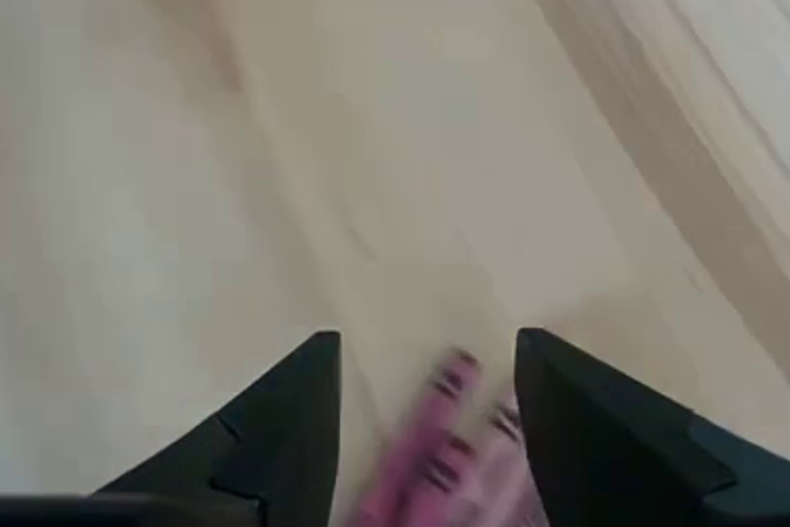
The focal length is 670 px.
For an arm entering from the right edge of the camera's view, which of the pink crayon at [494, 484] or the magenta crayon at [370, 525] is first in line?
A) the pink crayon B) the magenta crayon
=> A
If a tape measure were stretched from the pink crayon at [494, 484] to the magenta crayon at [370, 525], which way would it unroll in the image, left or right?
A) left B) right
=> A
